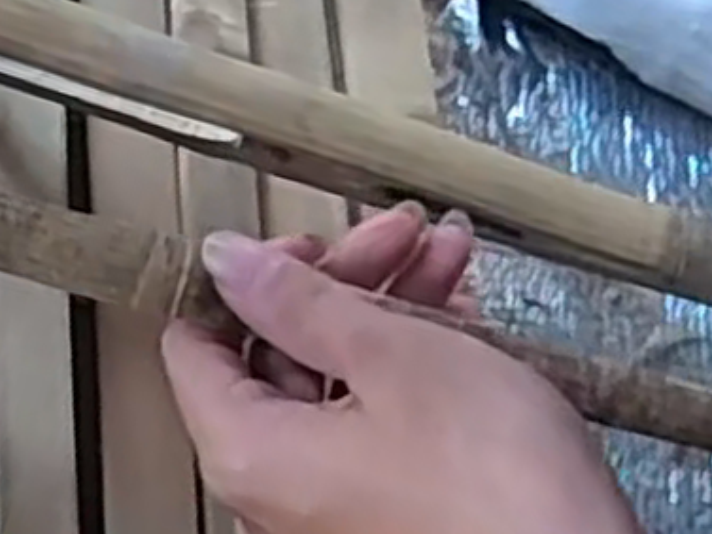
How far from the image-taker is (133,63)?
1.191ft

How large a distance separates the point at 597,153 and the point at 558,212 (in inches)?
4.04

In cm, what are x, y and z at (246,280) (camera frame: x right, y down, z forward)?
(-2.7, 0.3, 33.1)

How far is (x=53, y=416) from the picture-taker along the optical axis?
0.352 metres

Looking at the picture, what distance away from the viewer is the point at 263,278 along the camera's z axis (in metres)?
0.330

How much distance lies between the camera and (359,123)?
1.320 ft

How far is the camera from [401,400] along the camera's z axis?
297mm

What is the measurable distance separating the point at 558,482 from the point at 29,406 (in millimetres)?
140

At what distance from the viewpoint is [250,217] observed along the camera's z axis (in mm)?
430

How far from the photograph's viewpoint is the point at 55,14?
1.152 feet

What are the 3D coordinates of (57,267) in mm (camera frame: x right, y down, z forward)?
(-71, 0, 316)

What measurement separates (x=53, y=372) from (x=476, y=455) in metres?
0.125

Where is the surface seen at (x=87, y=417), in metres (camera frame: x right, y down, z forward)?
(-0.073, 0.041, 0.363)

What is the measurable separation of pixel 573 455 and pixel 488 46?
0.284 meters

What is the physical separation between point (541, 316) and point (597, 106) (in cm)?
9.0

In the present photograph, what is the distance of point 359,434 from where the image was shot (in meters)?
0.296

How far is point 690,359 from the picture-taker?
1.685 feet

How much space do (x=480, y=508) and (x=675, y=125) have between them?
291 mm
